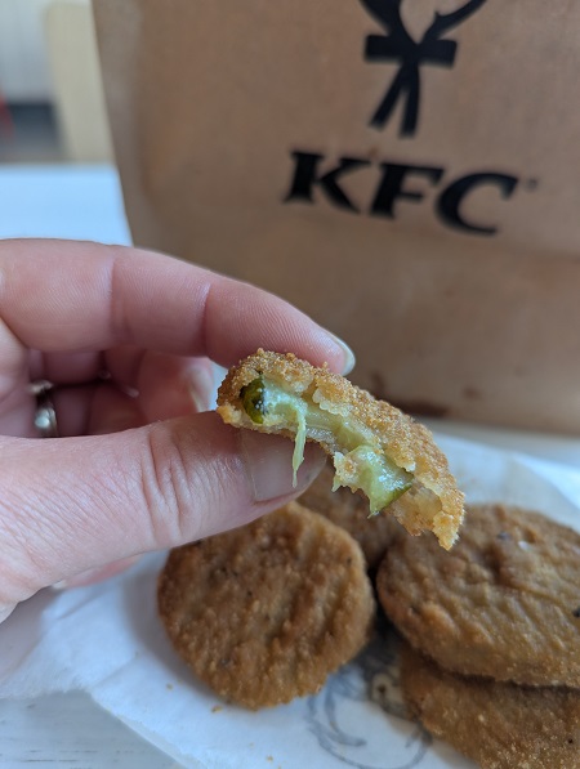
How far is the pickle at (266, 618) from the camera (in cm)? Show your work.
Edges: (171, 644), (366, 566)
True span ≈ 5.1 cm
Apparent span = √((366 − 171)² + (644 − 566)²) = 210 px
Focal length ≈ 530 px
Depth = focal length × true span ÷ apparent span = 530 × 5.1 ÷ 210 = 12.9 cm
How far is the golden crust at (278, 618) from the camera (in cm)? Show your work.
Edges: (171, 644), (366, 566)
True span ≈ 5.1 cm
Apparent span = √((366 − 171)² + (644 − 566)²) = 210 px
Depth = focal length × true span ÷ apparent span = 530 × 5.1 ÷ 210 = 12.9 cm
